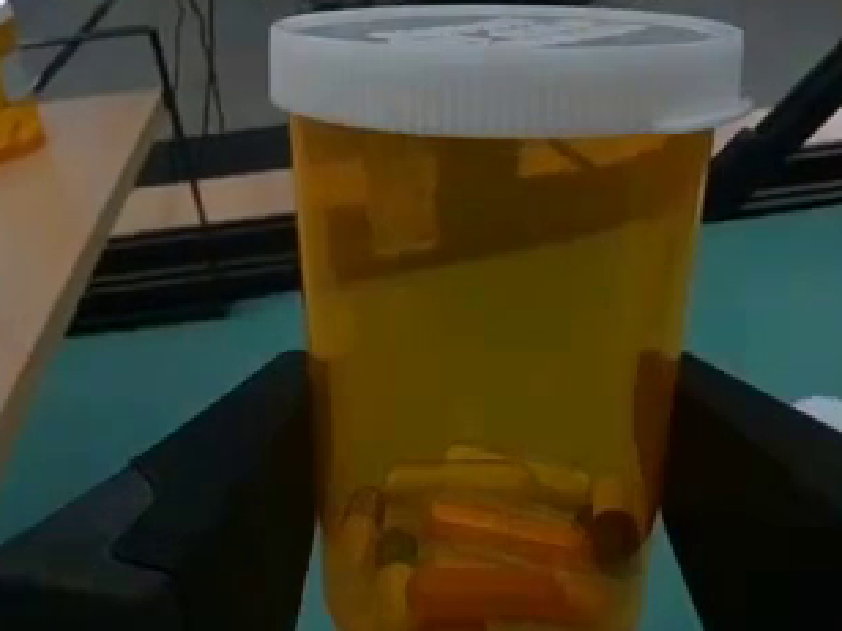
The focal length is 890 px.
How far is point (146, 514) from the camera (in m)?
0.07
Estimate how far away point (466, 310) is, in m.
0.08
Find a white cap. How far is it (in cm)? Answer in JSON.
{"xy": [400, 69], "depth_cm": 6.8}
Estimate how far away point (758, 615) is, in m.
0.08
